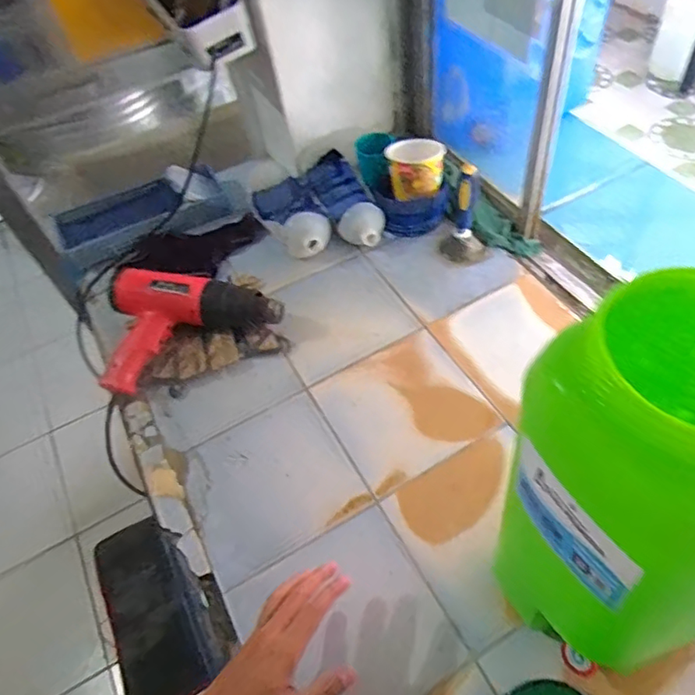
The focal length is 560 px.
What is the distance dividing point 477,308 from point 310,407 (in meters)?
0.298

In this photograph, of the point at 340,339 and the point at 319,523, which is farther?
the point at 340,339

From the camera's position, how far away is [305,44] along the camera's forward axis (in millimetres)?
884

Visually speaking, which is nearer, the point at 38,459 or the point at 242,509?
the point at 242,509

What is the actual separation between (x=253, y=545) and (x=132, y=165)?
3.076ft

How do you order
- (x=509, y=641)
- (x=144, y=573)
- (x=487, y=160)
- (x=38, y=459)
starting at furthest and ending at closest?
(x=38, y=459)
(x=144, y=573)
(x=487, y=160)
(x=509, y=641)

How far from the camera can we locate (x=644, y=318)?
1.003 ft

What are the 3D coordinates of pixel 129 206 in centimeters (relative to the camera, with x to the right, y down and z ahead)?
(-40.1, -26.2, 109.0)

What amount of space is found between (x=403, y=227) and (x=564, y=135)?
1.231 feet

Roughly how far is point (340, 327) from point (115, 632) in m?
1.126

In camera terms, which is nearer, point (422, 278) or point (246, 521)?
point (246, 521)

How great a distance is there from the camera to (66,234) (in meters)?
1.070

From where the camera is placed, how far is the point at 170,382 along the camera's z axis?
2.745 ft

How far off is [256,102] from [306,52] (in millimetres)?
218

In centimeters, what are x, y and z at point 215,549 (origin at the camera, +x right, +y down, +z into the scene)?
(-15.4, 23.9, 67.8)

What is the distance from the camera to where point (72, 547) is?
1.638m

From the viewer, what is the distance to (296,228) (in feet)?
3.020

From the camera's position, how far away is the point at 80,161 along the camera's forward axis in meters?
1.255

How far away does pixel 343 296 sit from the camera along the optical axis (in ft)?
2.996

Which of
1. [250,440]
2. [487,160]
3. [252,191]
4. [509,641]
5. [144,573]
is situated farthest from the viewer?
[144,573]

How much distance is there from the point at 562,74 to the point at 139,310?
674mm

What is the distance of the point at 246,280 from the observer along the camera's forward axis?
0.944 metres

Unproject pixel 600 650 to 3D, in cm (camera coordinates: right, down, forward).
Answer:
(20.7, 24.9, 44.1)
